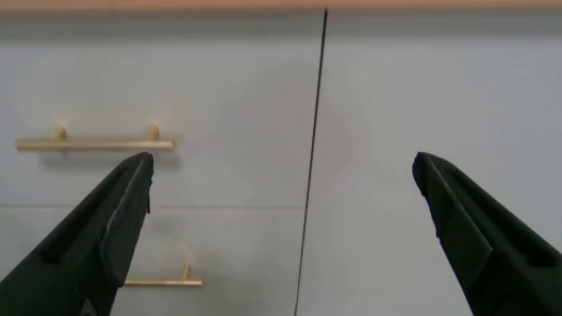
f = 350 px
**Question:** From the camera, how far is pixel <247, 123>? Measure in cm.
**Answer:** 31.4 centimetres, roughly.

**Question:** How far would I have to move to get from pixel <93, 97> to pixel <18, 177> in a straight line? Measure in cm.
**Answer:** Close to 13.8 centimetres.

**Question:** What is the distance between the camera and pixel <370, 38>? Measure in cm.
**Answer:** I'd estimate 26.9 centimetres.

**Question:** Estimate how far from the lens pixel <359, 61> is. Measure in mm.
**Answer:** 281 millimetres, roughly.

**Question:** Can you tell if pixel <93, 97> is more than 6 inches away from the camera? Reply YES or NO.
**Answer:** YES

